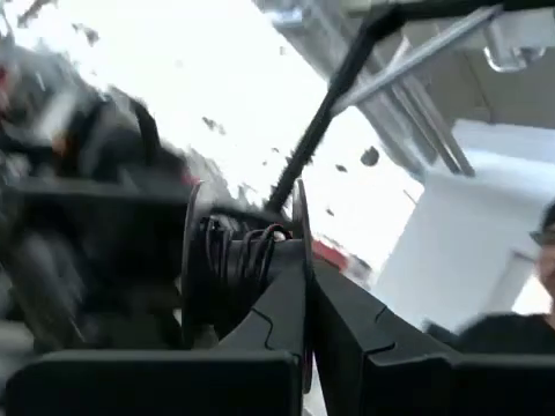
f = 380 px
Which one's further back, the small black reel at (241,257) or the surface at (548,194)?
Answer: the surface at (548,194)
How far into the scene is the surface at (502,306), counting from the camera in cm? No need to be exact. Don't use digits.
Answer: two hundred eighty-four centimetres
Is it the surface at (343,24) or the surface at (201,333) that's farther from the camera?
Answer: the surface at (343,24)
Could you estimate how far the surface at (127,381) is from the camera in cm? No need to be exact. Don't use digits.
Answer: three centimetres
Give me the depth of the surface at (456,31). Answer in cm. No need to be exact. Don't use digits.
Answer: fifty-nine centimetres
